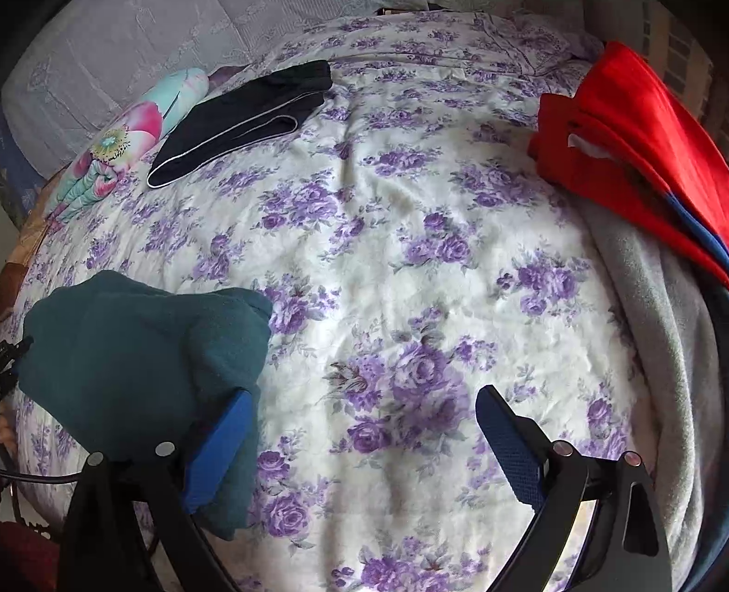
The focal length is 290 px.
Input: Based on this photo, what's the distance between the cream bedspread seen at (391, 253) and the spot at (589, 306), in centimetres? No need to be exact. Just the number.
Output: 13
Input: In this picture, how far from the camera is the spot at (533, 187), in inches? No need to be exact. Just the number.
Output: 7
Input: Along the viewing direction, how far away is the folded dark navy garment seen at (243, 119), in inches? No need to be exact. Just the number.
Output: 12
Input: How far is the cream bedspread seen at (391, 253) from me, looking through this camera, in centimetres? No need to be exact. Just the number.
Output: 17
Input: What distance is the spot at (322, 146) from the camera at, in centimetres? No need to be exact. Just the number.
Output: 26
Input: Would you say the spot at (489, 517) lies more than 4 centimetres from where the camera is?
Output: yes
